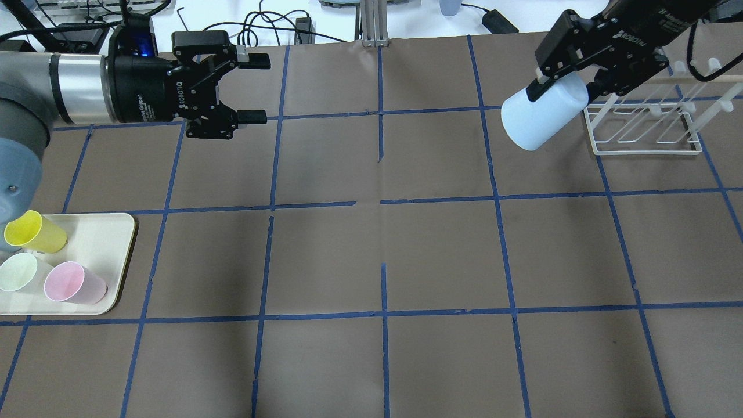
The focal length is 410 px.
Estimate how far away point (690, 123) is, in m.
0.895
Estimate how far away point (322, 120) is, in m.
0.987
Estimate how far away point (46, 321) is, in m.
0.811
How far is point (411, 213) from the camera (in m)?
0.867
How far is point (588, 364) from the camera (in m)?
0.730
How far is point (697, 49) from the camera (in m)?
1.008
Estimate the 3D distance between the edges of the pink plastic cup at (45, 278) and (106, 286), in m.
0.101
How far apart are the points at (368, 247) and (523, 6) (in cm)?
89.9
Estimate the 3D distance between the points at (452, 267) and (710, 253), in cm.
50.6
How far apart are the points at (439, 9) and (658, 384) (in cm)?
107.2
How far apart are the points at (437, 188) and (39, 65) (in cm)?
68.4
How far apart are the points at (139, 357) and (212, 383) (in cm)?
15.7
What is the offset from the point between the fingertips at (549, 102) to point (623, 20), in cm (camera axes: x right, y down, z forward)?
1.6, -4.6, -12.2
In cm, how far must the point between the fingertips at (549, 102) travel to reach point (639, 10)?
14.6
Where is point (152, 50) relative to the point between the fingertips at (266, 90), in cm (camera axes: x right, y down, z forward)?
-13.9, -4.6, -1.5
